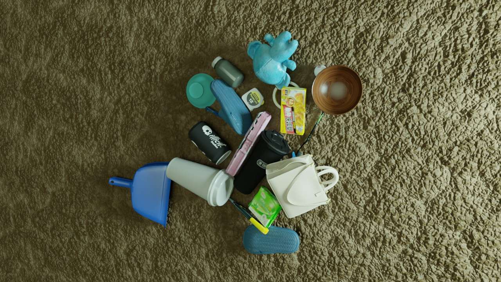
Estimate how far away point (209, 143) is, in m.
1.19
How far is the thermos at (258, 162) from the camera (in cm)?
117.6
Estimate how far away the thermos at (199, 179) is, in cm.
124.0
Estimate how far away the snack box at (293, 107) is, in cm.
113.3
